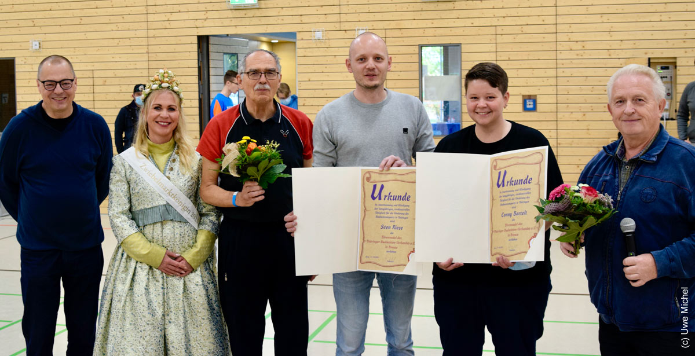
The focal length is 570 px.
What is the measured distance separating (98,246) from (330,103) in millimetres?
1472

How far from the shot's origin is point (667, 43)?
26.9 feet

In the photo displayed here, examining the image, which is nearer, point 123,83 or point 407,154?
point 407,154

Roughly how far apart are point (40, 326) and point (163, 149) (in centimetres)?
112

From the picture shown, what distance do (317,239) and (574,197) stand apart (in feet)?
3.56

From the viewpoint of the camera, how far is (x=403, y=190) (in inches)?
93.4

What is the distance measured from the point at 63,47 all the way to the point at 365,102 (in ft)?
29.3

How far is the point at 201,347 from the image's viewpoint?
104 inches

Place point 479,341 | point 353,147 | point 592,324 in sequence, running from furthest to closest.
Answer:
point 592,324, point 353,147, point 479,341

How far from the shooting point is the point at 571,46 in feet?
27.7

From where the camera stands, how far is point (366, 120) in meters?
2.68

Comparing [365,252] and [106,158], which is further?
[106,158]

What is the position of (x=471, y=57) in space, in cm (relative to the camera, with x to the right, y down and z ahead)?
(188, -183, 868)

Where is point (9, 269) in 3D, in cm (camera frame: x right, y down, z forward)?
(-355, 96, 602)

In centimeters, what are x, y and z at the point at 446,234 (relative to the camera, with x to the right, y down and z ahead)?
(38, 22, 219)

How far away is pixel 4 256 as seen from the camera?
6.63 metres

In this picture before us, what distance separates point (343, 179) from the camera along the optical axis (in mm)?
2453

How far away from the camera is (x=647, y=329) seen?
6.41ft

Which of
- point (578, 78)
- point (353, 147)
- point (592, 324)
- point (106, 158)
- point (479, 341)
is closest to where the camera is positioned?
point (479, 341)

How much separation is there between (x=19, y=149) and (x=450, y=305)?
2243 millimetres

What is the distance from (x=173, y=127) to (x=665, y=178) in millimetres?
2074

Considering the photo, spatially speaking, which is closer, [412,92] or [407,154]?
[407,154]

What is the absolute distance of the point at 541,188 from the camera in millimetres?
2021
